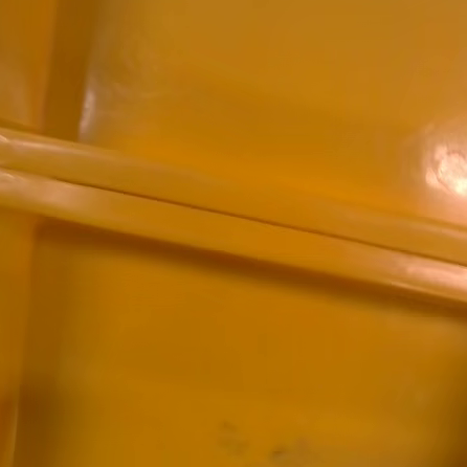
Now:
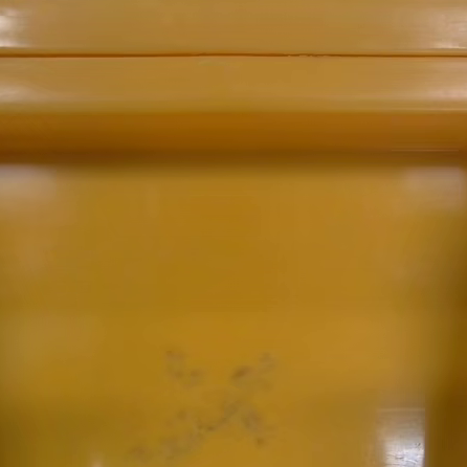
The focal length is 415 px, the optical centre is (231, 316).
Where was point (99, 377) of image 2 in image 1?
[160, 433]
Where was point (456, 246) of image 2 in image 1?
[466, 384]
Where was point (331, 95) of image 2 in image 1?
[411, 283]
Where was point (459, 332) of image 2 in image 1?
[458, 452]
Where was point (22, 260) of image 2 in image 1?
[125, 327]
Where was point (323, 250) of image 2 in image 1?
[364, 367]
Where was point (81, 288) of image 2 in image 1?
[166, 358]
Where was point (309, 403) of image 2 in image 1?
out of view
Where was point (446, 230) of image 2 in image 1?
[461, 370]
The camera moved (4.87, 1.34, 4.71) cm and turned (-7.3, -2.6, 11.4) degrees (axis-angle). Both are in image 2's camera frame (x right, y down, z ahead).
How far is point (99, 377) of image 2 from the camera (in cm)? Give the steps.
Match in image 1: (160, 433)
Lens distortion: small
With the camera's turn undone = (160, 433) rotated by (7.3, 2.6, -11.4) degrees = (199, 387)
Parallax in x = 199 - 99 = 100 px
Pixels from centre = 199 - 231 = -32 px
Depth = (focal length * move right - pixels from centre * move ahead) / parallax = (415 * 4.87 - (-32) * 4.71) / 100 = (2021.05 - (-150.72)) / 100 = 2171.77 / 100 = 21.7 cm
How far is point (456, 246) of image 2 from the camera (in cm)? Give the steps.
Match in image 1: (466, 384)
Lens distortion: small
With the camera's turn undone = (466, 384) rotated by (7.3, 2.6, -11.4) degrees = (494, 281)
Parallax in x = 494 - 456 = 38 px
Pixels from centre = 494 - 231 = 263 px
Depth = (focal length * move right - pixels from centre * move ahead) / parallax = (415 * 4.87 - 263 * 4.71) / 38 = (2021.05 - 1238.73) / 38 = 782.32 / 38 = 20.6 cm
